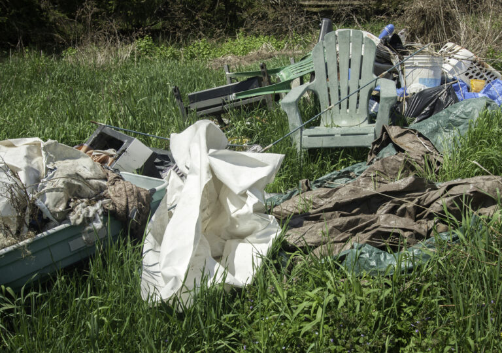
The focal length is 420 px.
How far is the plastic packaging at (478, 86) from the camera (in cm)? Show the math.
Opposite edges: (470, 83), (485, 83)
Real size ~ 18.7 cm
Size in pixels = 485 - 470 = 15 px
Distance = focal length * real size / size in pixels = 420 * 18.7 / 15 = 523.6 cm
